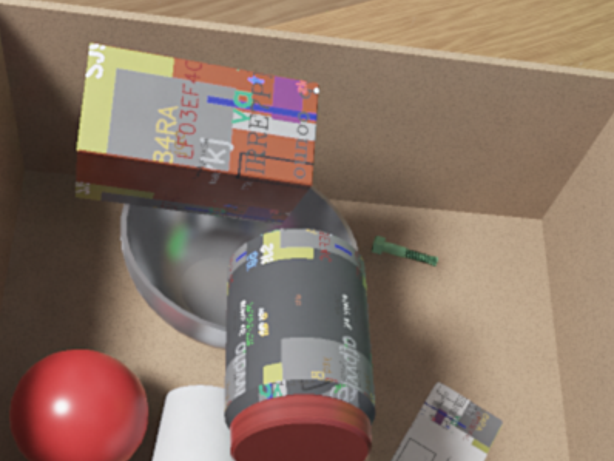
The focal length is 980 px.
Which one is deeper in the image, the bolt at column 401, row 252 or the box at column 195, row 136?
The bolt.

please estimate depth for the point at column 153, row 150
51.0 cm.

Which is nearer to us in this shot, the point at column 483, row 258 or the point at column 286, row 426?
The point at column 286, row 426.

From where the camera sits, does the point at column 233, row 148 lie nearer than the point at column 425, row 198? Yes or no?
Yes.

How far into the scene is the point at column 134, row 208, counting from the camera?
59.6 cm.

In this picture, how far from the camera is the point at column 136, row 401?
57.5 cm.

